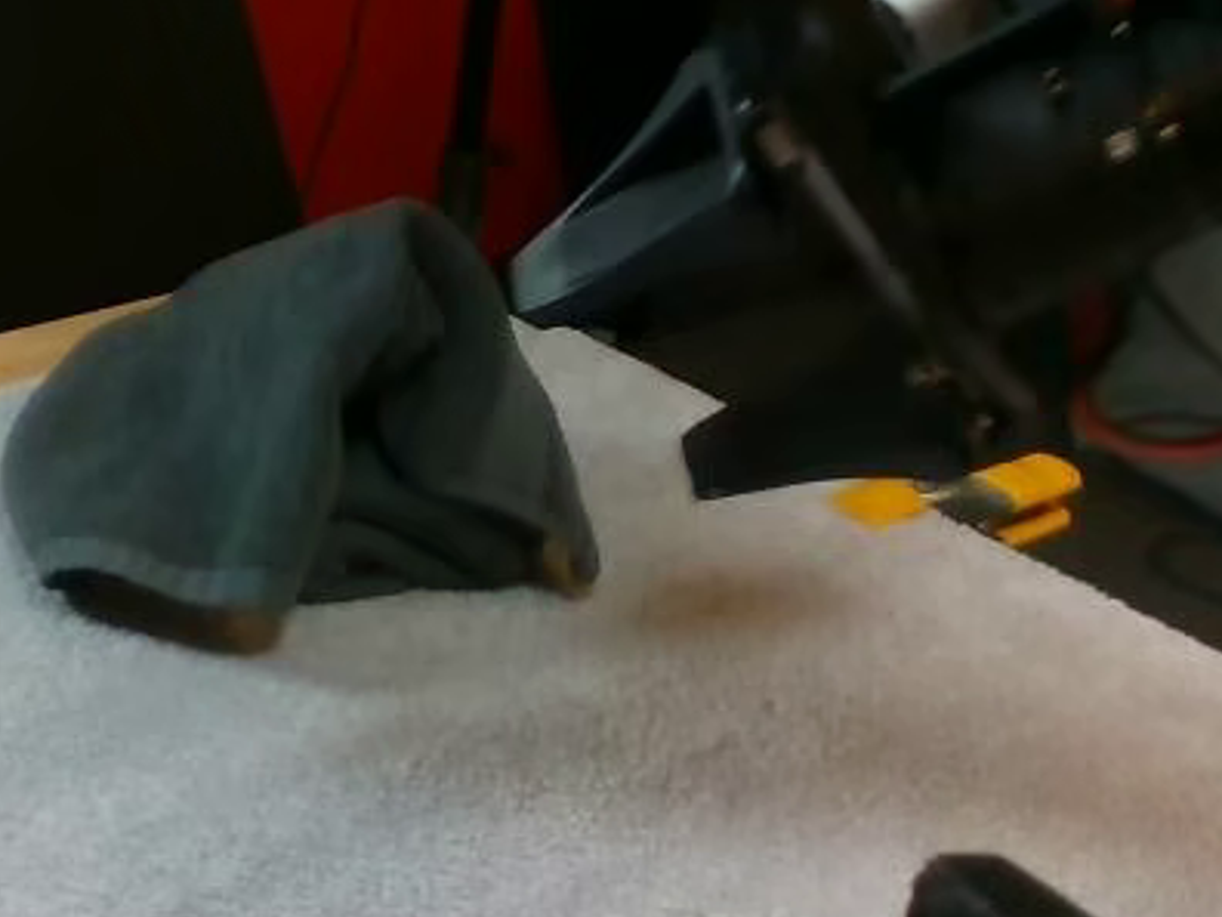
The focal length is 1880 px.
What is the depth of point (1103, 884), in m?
0.558
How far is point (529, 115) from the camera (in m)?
1.483
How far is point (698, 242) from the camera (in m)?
0.427
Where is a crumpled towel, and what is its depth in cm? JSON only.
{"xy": [297, 433], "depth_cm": 67.6}
